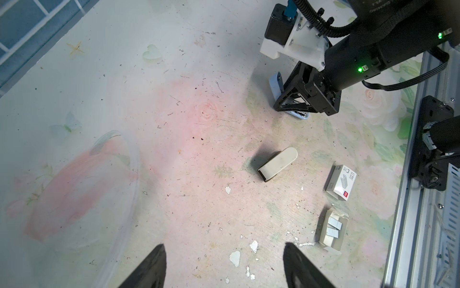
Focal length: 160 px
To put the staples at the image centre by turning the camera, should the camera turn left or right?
Right.
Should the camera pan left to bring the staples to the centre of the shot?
No.
